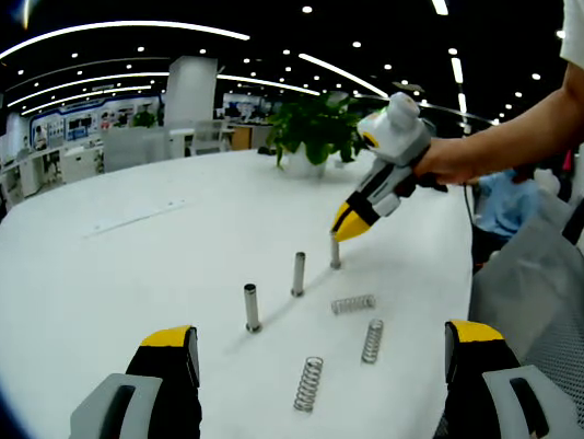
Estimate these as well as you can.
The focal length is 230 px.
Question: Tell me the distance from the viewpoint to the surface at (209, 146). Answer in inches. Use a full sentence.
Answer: The surface at (209, 146) appears at a camera distance of 113 inches.

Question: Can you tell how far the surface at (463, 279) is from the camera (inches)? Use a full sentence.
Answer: From the lens, the surface at (463, 279) is about 12 inches away.

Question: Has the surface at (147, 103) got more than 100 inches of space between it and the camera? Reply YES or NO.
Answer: YES

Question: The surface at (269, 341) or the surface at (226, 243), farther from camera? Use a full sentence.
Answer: Comparing how far the surface at (269, 341) and the surface at (226, 243) are from the camera, the farther is the surface at (226, 243).

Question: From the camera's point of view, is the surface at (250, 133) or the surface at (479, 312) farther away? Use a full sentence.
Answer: Of the surface at (479, 312) and the surface at (250, 133), the more distant from the viewpoint is the surface at (250, 133).

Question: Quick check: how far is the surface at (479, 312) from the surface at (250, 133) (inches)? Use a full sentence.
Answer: The direct distance between the surface at (479, 312) and the surface at (250, 133) works out to 174 inches.

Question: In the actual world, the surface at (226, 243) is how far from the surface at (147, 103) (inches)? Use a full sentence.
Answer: The straight-line distance between the surface at (226, 243) and the surface at (147, 103) is 248 inches.

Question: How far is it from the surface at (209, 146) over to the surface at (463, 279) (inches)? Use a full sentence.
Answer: The surface at (463, 279) lies at a distance from the surface at (209, 146) of about 123 inches.

